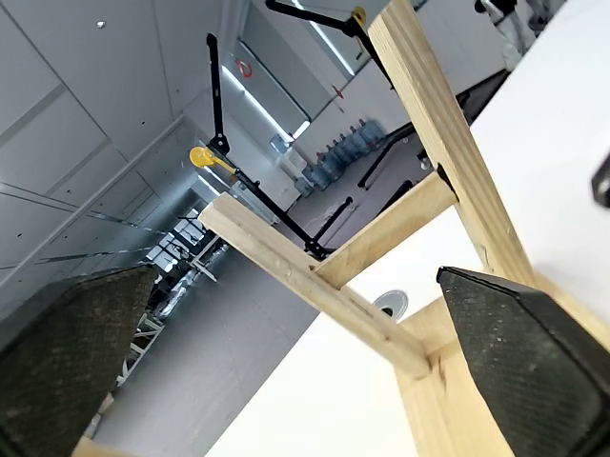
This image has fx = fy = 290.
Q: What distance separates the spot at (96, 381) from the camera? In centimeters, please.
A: The camera is 7.0 cm from the spot at (96, 381).
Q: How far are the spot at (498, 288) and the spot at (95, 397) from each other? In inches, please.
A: Roughly 3.9 in in a straight line.
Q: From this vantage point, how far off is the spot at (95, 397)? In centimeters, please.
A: 7.0 cm or so.
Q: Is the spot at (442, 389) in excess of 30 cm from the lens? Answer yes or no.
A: no
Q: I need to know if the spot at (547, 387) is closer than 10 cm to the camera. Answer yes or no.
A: yes
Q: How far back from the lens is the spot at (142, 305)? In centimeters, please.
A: Depth: 9.1 cm.
